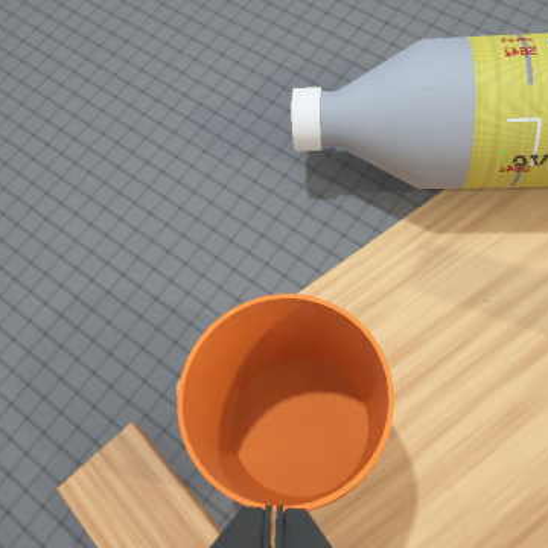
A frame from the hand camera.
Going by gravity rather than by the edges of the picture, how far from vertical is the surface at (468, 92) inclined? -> 69°
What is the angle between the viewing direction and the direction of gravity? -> 24°
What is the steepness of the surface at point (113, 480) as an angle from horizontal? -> 0°
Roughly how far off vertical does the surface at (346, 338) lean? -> 3°
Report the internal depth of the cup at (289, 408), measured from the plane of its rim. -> 0.06 metres
